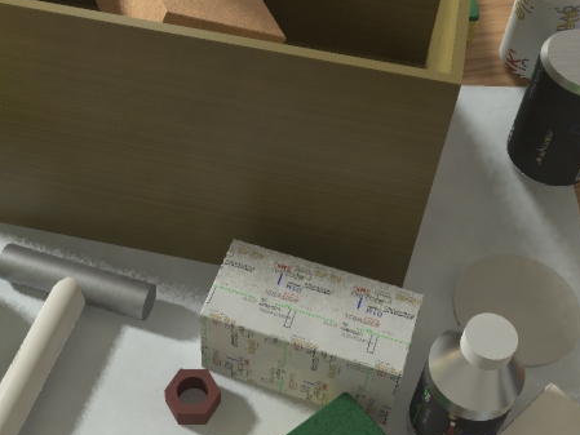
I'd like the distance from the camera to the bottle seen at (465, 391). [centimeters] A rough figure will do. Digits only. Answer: 51
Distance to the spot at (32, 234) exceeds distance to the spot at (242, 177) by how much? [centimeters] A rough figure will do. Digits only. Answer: 9
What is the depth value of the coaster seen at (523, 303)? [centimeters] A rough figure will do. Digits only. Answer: 66
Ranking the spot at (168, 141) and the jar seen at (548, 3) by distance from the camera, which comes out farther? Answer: jar seen at (548, 3)
